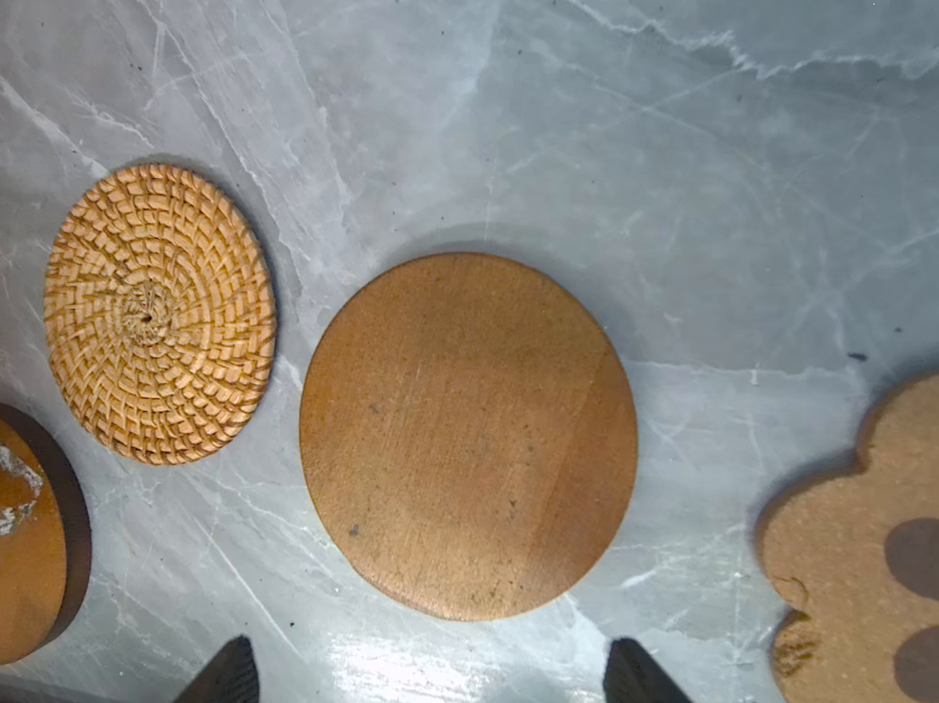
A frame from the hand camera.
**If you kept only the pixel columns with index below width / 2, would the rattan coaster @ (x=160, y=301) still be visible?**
Yes

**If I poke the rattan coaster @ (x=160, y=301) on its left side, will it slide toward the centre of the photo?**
Yes

